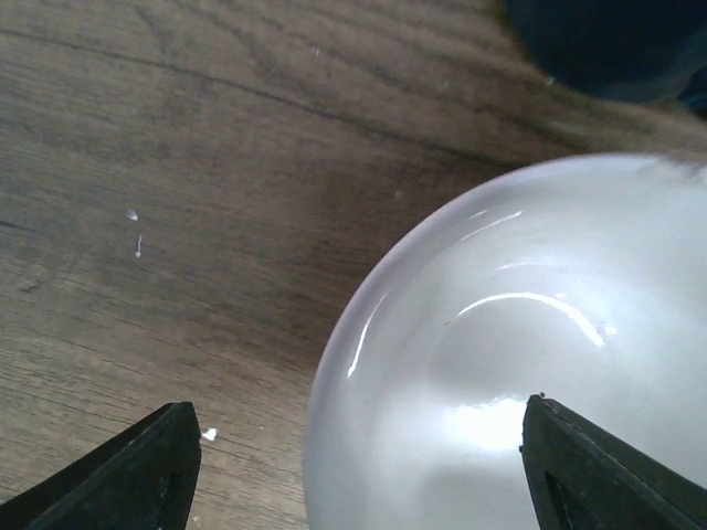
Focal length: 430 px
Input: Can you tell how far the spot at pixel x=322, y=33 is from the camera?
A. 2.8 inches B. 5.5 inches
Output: B
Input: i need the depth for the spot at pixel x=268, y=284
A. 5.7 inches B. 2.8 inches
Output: A
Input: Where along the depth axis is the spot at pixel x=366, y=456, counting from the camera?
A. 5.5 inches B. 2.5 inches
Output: A
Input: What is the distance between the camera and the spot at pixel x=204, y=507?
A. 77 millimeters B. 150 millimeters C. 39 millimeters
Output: B
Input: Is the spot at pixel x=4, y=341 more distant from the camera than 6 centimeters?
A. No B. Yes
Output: B
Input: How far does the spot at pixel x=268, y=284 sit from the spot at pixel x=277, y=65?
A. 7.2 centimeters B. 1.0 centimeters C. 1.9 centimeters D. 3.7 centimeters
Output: A
